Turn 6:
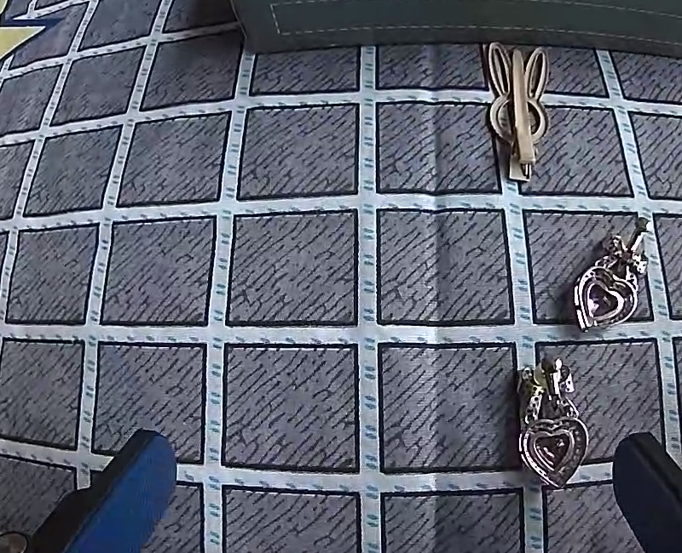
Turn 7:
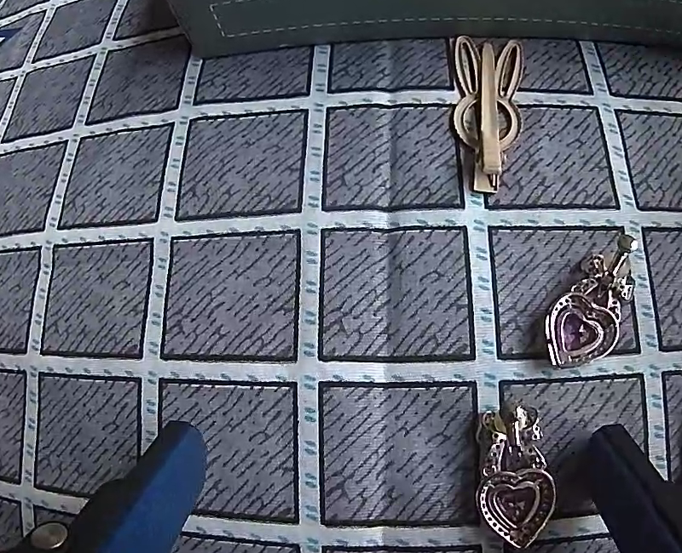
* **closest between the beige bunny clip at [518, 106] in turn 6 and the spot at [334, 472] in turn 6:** spot at [334, 472] in turn 6
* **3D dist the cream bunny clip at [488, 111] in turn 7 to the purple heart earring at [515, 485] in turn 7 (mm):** 99
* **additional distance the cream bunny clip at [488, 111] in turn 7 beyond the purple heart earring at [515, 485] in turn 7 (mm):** 31
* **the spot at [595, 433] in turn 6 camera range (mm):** 126
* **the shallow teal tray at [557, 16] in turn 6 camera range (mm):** 151
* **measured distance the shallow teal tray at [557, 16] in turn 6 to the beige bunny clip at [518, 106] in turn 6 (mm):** 37
